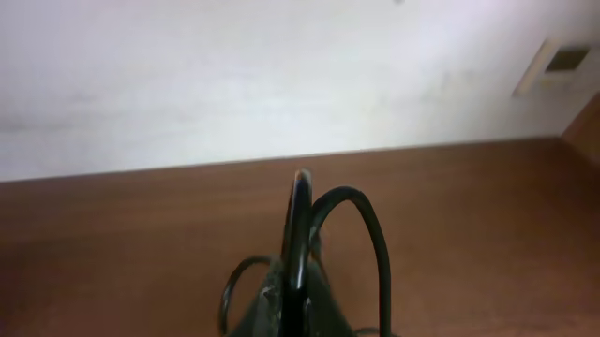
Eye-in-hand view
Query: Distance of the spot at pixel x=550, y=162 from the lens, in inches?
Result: 28.8 in from the camera.
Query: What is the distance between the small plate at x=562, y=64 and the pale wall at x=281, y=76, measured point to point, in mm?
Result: 598 mm
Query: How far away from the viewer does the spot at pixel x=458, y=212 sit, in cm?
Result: Approximately 59.9 cm.
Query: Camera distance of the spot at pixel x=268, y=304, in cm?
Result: 6.6 cm.
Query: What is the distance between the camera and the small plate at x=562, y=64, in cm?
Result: Close to 63.9 cm.
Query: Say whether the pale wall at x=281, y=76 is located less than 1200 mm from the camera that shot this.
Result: yep
